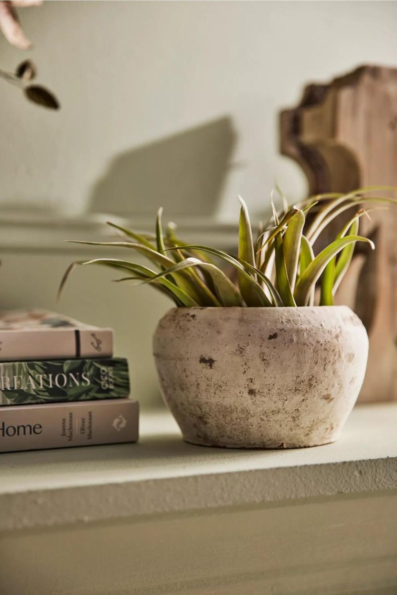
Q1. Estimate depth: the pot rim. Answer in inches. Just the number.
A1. 29.1

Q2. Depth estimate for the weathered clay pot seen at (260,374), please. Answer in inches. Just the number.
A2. 28.4

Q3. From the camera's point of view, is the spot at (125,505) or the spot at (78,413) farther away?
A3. spot at (78,413)

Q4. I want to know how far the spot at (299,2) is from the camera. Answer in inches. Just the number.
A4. 41.6

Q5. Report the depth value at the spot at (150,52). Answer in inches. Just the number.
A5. 39.3

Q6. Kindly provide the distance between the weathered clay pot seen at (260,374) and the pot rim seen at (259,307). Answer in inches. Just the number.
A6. 2.1

